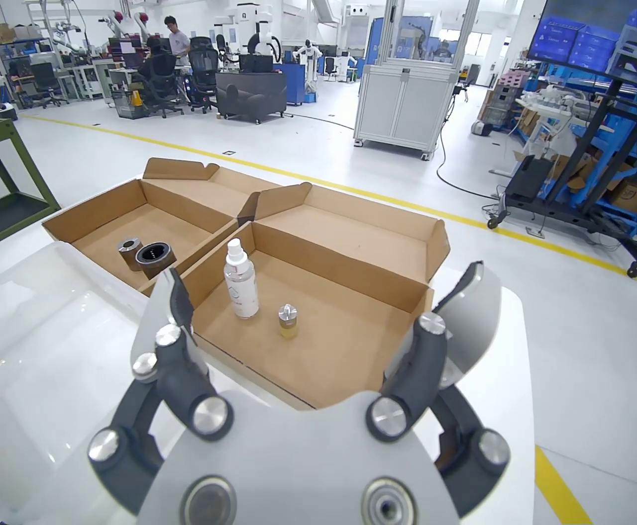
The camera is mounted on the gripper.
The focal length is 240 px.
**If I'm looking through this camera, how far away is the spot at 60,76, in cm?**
408.4 cm.

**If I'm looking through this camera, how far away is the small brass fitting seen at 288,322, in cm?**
32.4 cm.

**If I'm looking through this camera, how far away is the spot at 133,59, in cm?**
393.4 cm.

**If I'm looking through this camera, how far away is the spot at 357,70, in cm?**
500.0 cm.

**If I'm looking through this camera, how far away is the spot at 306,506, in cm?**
4.3 cm.

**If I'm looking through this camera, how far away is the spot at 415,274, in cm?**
36.0 cm.

